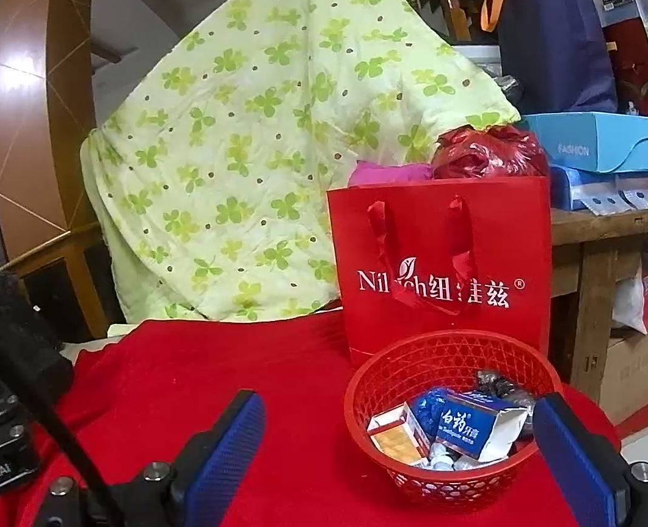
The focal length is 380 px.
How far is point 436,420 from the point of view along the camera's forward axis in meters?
0.40

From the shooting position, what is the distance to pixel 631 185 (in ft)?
1.82

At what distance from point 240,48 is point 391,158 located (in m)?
0.78

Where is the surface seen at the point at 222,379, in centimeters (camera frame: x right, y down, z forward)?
(-23.4, 25.3, 79.4)

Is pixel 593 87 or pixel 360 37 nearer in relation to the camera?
pixel 593 87

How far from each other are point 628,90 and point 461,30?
0.89m

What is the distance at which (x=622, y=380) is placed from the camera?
0.72m

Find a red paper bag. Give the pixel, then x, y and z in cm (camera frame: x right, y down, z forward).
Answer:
(439, 272), at (16.5, 1.3, 52.3)

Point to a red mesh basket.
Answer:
(387, 401)

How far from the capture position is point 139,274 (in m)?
1.31

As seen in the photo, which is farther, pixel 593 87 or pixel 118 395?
pixel 118 395

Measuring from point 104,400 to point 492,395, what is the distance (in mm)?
894

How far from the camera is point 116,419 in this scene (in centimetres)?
72.6

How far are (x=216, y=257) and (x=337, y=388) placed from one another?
753 millimetres

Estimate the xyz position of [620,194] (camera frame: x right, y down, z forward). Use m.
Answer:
(0.567, -0.148, 0.555)

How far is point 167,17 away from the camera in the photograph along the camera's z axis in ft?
10.17

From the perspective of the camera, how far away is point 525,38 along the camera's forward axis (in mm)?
624

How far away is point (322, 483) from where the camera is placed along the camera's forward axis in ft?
1.45

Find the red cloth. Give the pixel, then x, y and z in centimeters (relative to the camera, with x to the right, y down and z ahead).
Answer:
(280,468), at (-7.4, 29.4, 48.8)

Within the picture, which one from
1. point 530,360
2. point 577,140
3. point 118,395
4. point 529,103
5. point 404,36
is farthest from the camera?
point 404,36
